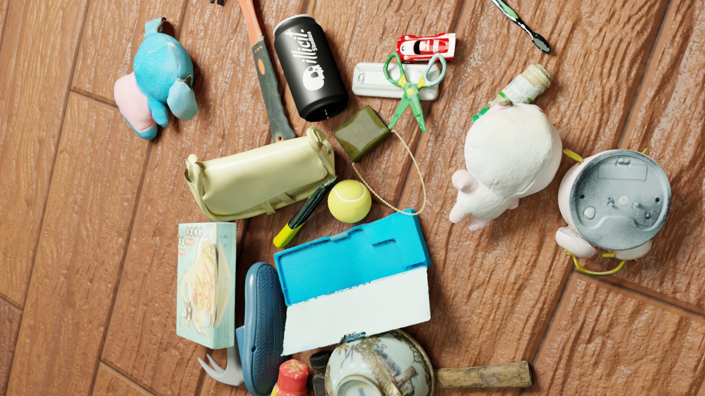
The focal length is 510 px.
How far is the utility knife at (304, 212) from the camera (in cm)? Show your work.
Edge pixels: (336, 177), (275, 247)
True span parallel to the image plane ≈ 14.3 cm
Span in pixels = √((336 − 275)² + (247 − 177)²) = 93 px
Distance from the camera = focal length × true span / span in pixels = 510 × 14.3 / 93 = 78.4 cm
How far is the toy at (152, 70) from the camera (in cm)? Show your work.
Edge pixels: (154, 19), (154, 137)
True span parallel to the image plane ≈ 21.2 cm
Span in pixels = 137 − 19 = 118 px
Distance from the camera = focal length × true span / span in pixels = 510 × 21.2 / 118 = 91.6 cm
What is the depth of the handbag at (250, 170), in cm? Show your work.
Edge pixels: (191, 193), (334, 160)
True span parallel to the image plane ≈ 22.1 cm
Span in pixels = √((334 − 191)² + (193 − 160)²) = 147 px
Distance from the camera = focal length × true span / span in pixels = 510 × 22.1 / 147 = 76.7 cm
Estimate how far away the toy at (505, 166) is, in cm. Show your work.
Edge pixels: (500, 102), (500, 215)
True span parallel to the image plane ≈ 14.4 cm
Span in pixels = 215 − 102 = 113 px
Distance from the camera = focal length × true span / span in pixels = 510 × 14.4 / 113 = 65.0 cm
